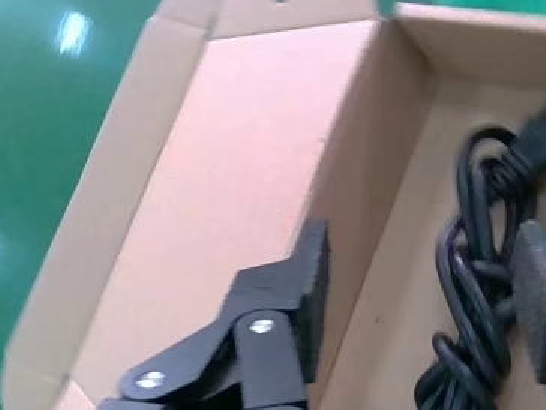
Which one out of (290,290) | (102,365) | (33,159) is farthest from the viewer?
(33,159)

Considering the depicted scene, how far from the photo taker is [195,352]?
0.370ft

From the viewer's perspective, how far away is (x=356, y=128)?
0.897ft

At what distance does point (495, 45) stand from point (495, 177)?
0.053 meters

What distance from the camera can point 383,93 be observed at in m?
0.277

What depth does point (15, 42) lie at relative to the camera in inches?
20.48

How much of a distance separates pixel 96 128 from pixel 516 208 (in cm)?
28.8

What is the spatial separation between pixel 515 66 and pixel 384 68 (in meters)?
0.054

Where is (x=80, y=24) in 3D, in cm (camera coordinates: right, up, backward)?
(-12.8, 12.2, -47.9)

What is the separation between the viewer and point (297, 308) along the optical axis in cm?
12.2

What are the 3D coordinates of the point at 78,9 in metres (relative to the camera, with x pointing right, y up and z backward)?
(-0.130, 0.134, -0.484)

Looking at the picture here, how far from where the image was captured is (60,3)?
499 mm

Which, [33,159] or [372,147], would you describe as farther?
[33,159]

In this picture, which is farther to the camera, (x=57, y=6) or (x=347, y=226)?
(x=57, y=6)

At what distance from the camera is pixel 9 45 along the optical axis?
20.65 inches

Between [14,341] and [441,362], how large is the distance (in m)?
0.292

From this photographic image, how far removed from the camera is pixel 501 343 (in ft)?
0.745
